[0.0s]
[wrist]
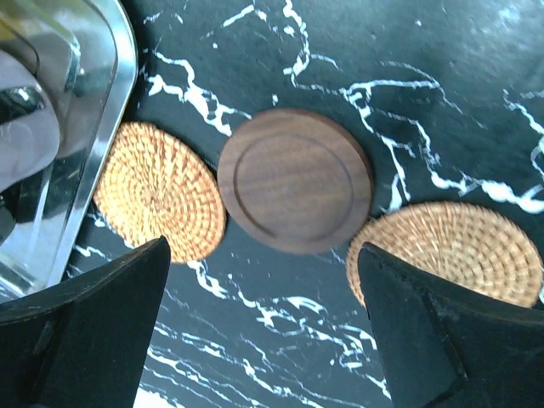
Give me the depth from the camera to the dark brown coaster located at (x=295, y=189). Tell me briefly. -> 18.6 centimeters from the camera.
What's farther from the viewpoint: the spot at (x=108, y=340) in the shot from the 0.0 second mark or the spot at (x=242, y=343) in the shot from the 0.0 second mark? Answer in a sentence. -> The spot at (x=242, y=343) in the shot from the 0.0 second mark is more distant.
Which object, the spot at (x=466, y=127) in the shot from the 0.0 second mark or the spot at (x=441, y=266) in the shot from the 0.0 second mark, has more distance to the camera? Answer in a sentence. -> My answer is the spot at (x=441, y=266) in the shot from the 0.0 second mark.
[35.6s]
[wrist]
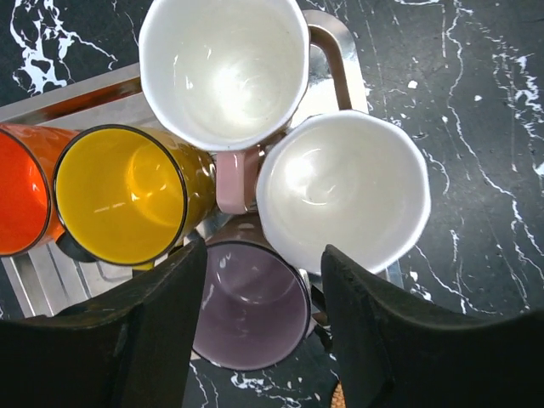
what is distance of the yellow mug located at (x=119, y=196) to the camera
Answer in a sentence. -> It's roughly 26.0 centimeters from the lens.
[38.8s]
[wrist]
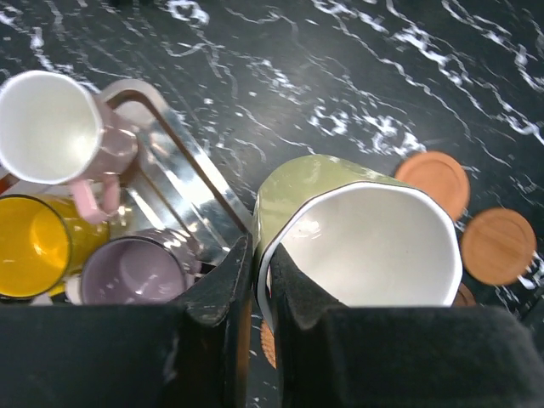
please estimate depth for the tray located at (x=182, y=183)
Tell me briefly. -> 36.2 centimeters.
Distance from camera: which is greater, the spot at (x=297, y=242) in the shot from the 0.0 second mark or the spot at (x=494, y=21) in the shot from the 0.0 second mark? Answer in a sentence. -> The farther one is the spot at (x=297, y=242) in the shot from the 0.0 second mark.
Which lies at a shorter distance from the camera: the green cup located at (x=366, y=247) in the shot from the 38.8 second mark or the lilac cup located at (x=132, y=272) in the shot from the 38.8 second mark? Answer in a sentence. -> It looks like the green cup is nearer.
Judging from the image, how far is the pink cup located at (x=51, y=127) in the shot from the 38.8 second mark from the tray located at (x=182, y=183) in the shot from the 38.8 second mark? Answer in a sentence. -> I get 13.0 centimeters.
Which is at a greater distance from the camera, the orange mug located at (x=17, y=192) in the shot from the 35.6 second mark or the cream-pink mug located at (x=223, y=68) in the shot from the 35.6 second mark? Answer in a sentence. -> The more distant is the orange mug.
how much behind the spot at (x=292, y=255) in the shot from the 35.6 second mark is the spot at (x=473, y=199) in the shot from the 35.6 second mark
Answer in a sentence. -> The gap is 9.6 centimeters.
